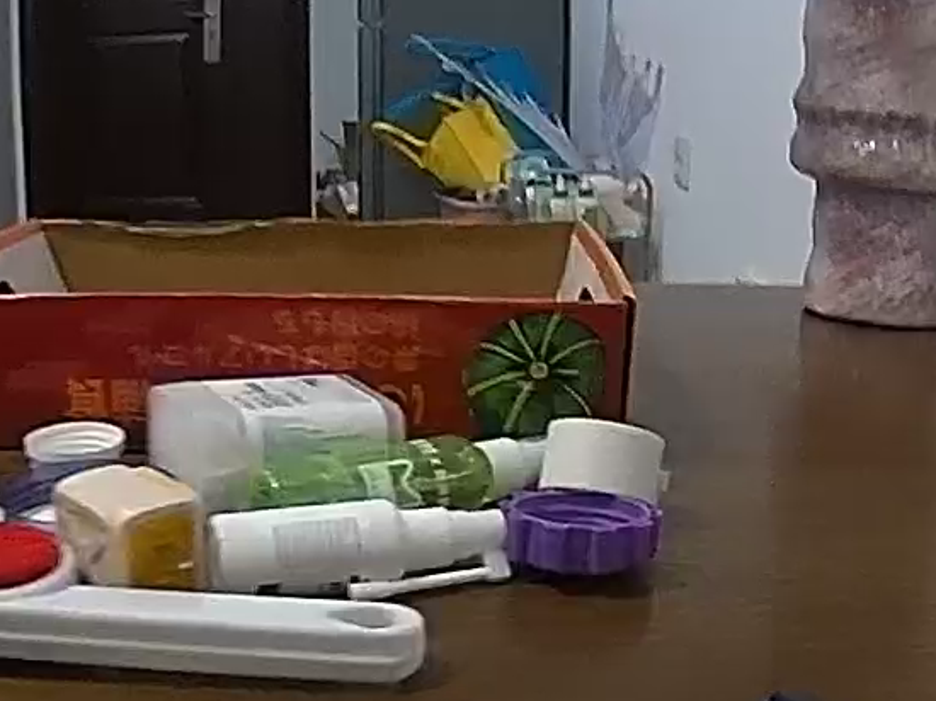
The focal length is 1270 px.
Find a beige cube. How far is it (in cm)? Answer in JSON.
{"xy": [130, 528], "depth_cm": 36.4}
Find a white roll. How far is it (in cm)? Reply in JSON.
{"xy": [606, 455], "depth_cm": 43.4}
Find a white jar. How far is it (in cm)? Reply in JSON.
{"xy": [271, 417], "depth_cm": 44.6}
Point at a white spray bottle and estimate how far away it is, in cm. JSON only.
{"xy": [356, 536], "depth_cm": 39.0}
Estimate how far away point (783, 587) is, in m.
0.40
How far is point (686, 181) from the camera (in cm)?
205.5
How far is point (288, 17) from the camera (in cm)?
482.9
